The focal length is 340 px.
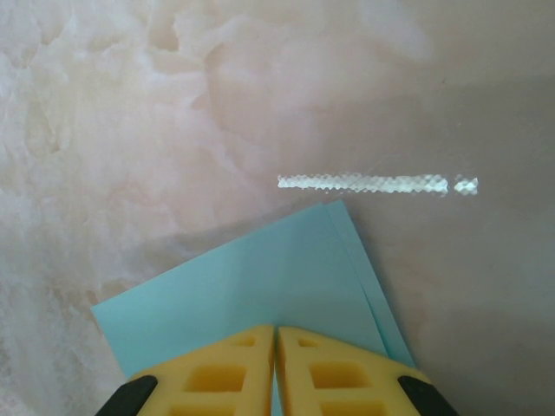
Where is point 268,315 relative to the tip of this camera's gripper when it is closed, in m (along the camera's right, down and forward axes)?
(-0.003, -0.007, 0.000)

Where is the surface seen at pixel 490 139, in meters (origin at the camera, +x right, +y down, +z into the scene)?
(0.038, -0.013, 0.061)

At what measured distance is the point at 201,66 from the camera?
0.10m

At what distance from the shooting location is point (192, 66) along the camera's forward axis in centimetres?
9.9

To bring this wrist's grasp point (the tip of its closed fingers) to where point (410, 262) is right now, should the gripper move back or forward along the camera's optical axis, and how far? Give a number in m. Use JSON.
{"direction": "back", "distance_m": 0.021}

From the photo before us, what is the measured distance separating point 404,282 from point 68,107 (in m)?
0.15

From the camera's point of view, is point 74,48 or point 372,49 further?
point 74,48

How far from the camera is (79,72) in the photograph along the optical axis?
13.3 centimetres

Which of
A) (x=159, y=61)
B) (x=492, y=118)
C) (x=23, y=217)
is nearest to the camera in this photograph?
(x=492, y=118)

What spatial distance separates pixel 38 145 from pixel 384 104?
166mm

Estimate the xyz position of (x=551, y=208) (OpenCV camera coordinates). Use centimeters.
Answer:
(4.7, -0.1, 5.8)

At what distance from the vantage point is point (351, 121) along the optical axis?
2.95 inches

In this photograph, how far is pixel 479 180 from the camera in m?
0.06

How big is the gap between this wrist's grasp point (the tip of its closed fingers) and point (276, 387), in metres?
0.01

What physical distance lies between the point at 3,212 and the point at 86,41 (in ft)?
0.45

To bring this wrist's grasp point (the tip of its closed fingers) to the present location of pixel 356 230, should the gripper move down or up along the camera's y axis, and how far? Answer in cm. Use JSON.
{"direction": "up", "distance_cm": 3.1}

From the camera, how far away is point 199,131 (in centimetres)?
10.1

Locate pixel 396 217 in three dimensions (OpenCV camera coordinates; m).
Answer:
(0.025, 0.001, 0.073)

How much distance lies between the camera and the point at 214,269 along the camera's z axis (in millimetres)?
102

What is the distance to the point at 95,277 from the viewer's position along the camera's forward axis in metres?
0.15

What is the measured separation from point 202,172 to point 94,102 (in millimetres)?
63

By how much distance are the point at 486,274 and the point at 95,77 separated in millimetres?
140

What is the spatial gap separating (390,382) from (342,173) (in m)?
0.04

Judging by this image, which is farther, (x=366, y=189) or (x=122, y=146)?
(x=122, y=146)

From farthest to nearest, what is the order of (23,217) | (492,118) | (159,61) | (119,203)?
1. (23,217)
2. (119,203)
3. (159,61)
4. (492,118)

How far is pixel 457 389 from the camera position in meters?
0.07
